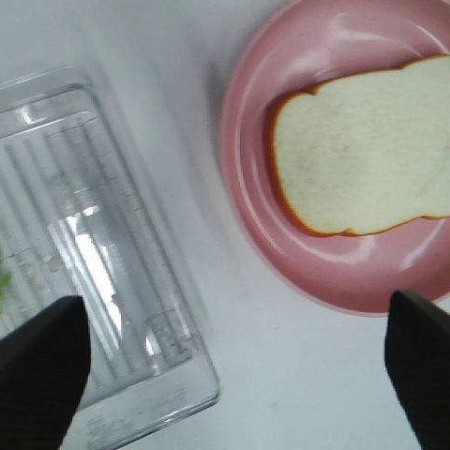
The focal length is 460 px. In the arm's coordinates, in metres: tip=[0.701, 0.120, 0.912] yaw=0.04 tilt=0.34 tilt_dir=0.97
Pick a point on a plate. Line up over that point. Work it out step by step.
Plate: at (316, 41)
Going straight down, the gripper lands at: (172, 226)
Error right in the image ≈ 0.091 m
Error up in the image ≈ 0.120 m
Image right, in the arm's axes = (cos(yaw), sin(yaw)) = (cos(0.04), sin(0.04)) = (0.999, 0.040)
Image up, in the arm's axes = (-sin(yaw), cos(yaw)) = (-0.040, 0.999)
Move = error right × image right + error up × image up = 0.091 × (0.999, 0.040) + 0.120 × (-0.040, 0.999) = (0.086, 0.124) m
Target = tip + move = (0.701, 0.120) + (0.086, 0.124) = (0.787, 0.244) m
Distance to move = √(0.086² + 0.124²) = 0.151 m
Lined up before the move (within 0.02 m)? 0.151 ≥ 0.02, so no
